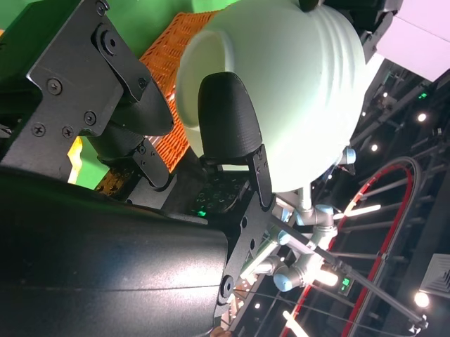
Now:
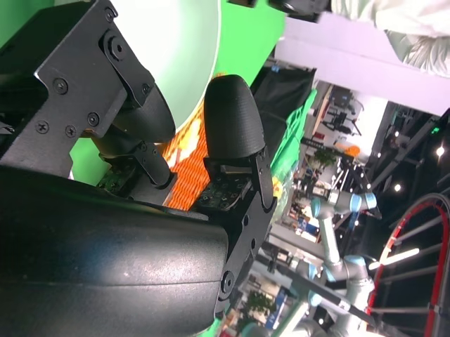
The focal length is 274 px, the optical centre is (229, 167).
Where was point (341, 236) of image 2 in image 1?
[313, 187]
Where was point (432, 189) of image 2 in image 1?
[405, 152]
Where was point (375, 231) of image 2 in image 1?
[346, 185]
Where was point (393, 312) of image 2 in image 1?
[346, 256]
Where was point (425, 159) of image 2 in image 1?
[405, 123]
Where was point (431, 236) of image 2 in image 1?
[393, 195]
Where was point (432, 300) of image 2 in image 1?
[381, 249]
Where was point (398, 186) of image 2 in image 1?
[375, 146]
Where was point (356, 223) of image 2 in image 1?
[330, 177]
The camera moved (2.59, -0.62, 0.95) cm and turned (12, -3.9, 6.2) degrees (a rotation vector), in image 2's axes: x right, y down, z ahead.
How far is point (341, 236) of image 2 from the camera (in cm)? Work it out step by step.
Match in image 1: (313, 187)
Lens distortion: small
With the camera's turn undone = (313, 187) rotated by (-12, 3.9, -6.2) degrees = (342, 237)
Disparity in x = 342 - 341 = 1 px, too small to triangulate
Depth: about 577.2 cm
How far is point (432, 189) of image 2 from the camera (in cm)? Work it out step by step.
Match in image 1: (405, 152)
Lens distortion: small
With the camera's turn undone = (405, 152) rotated by (-12, 3.9, -6.2) degrees = (434, 189)
Disparity in x = 434 - 432 = 2 px, too small to triangulate
Depth: about 459.7 cm
